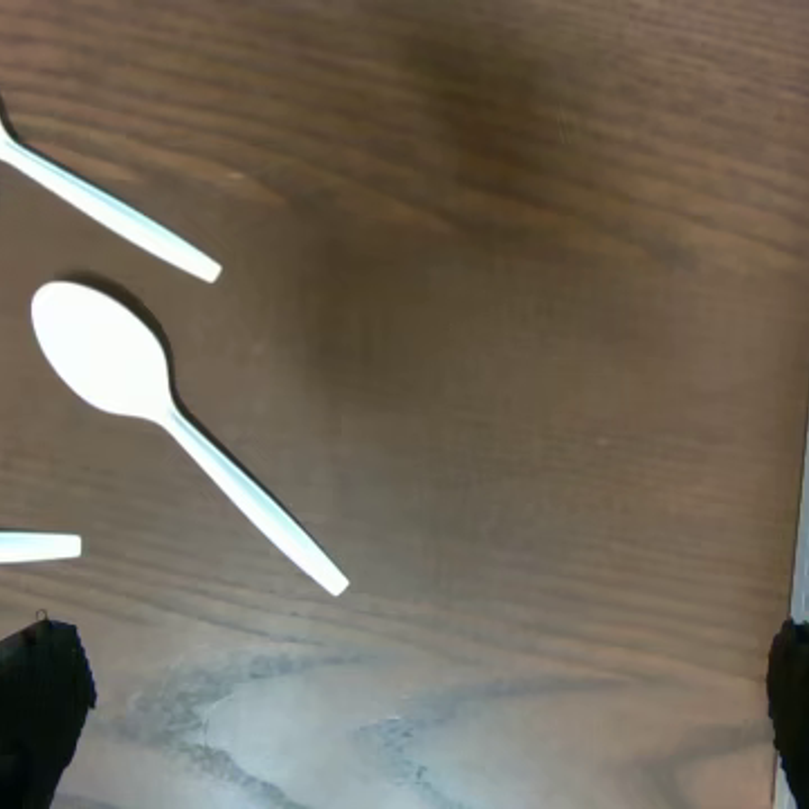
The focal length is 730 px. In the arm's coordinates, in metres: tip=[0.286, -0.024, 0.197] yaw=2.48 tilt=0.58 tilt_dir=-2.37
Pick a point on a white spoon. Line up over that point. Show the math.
White spoon: pixel (102, 347)
Spot straight below the gripper: (369, 547)
Offset right in the image: about -0.110 m
Offset up in the image: about 0.080 m
Image right, in the arm's axes = (cos(yaw), sin(yaw)) = (cos(2.48), sin(2.48)) = (-0.789, 0.614)
Image up, in the arm's axes = (-sin(yaw), cos(yaw)) = (-0.614, -0.789)
Move = offset right * image right + offset up * image up = -0.110 * (-0.789, 0.614) + 0.080 * (-0.614, -0.789) = (0.038, -0.131) m
Goal = tip + move = (0.286, -0.024) + (0.038, -0.131) = (0.324, -0.155) m
Distance to move = sqrt(0.038^2 + (-0.131)^2) = 0.136 m
Lined up before the move (within 0.02 m)? 0.136 >= 0.02, so no
